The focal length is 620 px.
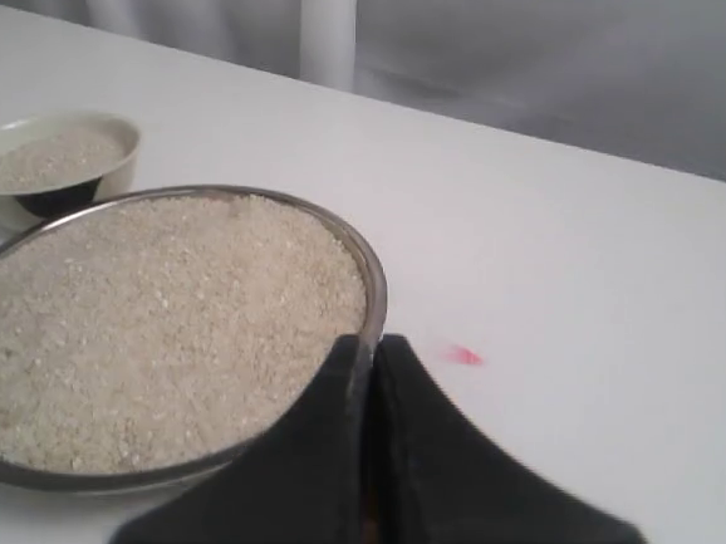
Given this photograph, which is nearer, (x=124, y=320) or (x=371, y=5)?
(x=124, y=320)

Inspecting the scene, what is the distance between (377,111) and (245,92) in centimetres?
14.7

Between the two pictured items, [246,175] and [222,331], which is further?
[246,175]

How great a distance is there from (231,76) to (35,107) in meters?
0.20

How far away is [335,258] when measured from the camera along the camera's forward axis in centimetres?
37.0

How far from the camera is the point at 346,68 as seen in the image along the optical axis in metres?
0.73

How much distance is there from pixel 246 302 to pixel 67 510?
0.12m

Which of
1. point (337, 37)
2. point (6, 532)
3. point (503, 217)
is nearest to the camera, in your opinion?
point (6, 532)

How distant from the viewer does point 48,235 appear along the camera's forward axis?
37.4 centimetres

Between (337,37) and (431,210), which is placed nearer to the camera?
(431,210)

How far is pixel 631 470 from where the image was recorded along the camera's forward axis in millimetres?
293

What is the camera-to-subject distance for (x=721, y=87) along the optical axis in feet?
1.85

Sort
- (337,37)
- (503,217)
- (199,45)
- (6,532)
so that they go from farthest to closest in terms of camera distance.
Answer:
(199,45), (337,37), (503,217), (6,532)

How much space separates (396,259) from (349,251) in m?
0.06

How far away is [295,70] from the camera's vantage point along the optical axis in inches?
30.46

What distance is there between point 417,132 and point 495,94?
0.541ft

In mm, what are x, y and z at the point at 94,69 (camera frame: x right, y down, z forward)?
(-305, -230, 698)

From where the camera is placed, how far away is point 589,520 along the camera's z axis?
0.06 meters

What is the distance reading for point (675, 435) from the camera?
12.17 inches

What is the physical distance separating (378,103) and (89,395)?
17.87 inches

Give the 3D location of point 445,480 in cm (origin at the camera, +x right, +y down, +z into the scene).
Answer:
(0.9, 2.3, 7.0)

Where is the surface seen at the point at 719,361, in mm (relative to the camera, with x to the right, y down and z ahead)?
(198, 49, 350)

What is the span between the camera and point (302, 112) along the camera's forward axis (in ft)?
2.02
